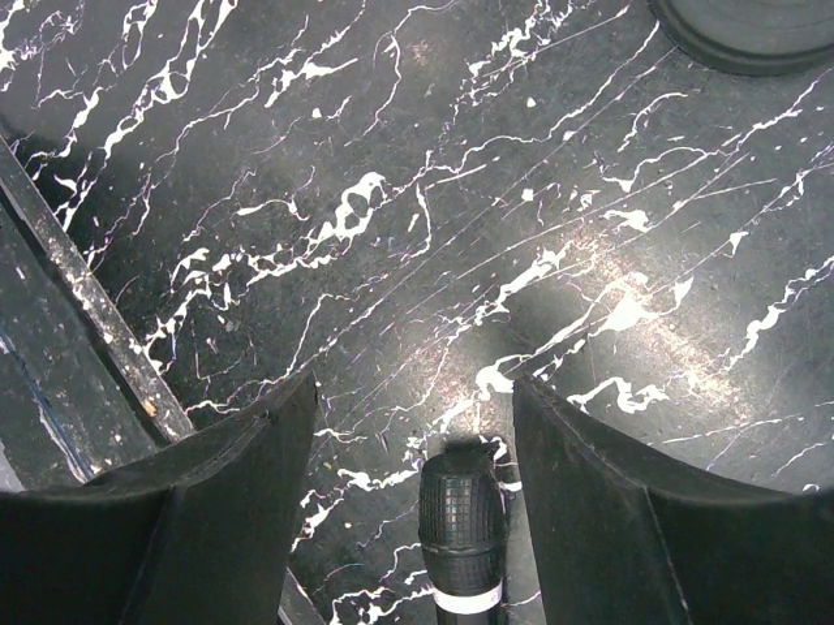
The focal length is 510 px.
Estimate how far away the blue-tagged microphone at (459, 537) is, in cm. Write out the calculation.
Physical span: about 4.3 cm
Endpoints: (420, 537), (506, 537)
Apparent span = 506 - 420 = 86 px
Depth = focal length * physical span / apparent span = 510 * 4.3 / 86 = 25.5 cm
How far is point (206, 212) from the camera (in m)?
0.331
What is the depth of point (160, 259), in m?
0.342
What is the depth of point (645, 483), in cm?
7.1
